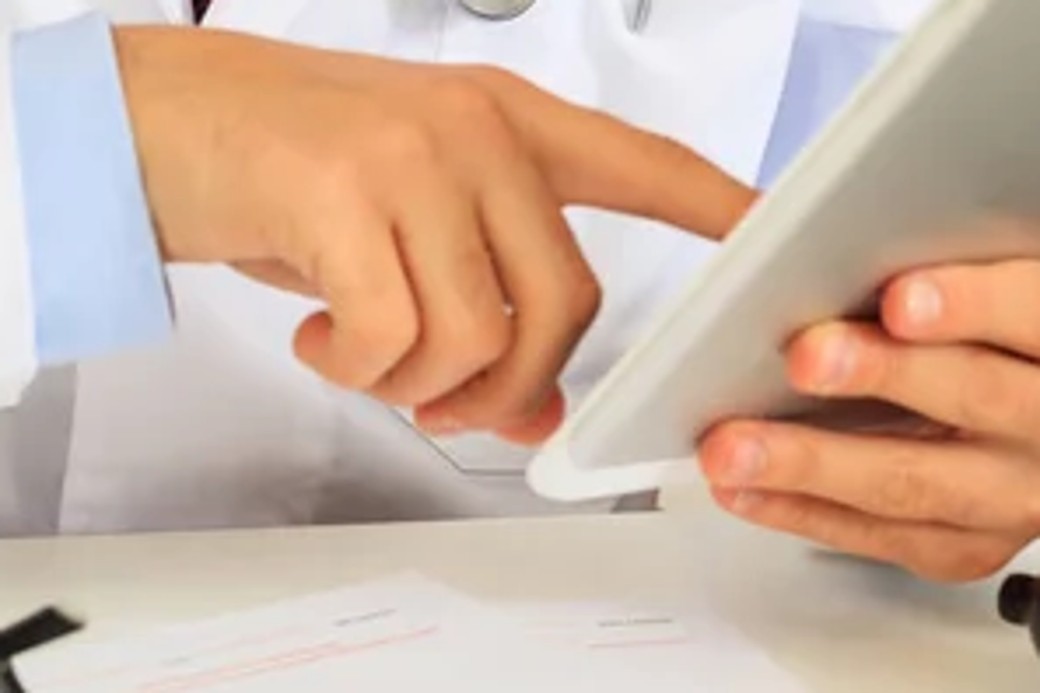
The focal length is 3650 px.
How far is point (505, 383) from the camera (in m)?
0.912
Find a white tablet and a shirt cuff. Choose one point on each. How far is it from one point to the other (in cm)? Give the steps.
White tablet: at (992, 131), depth ≈ 82.8 cm
Shirt cuff: at (85, 197), depth ≈ 89.8 cm
Offset in the image plane ≈ 21.7 cm
Depth offset = 89.8 − 82.8 = 7.0 cm
Total distance = √(offset in the image plane² + depth offset²) = √(21.7² + 7.0²) = 22.8 cm
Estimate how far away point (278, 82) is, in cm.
89.7
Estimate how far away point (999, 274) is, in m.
0.898
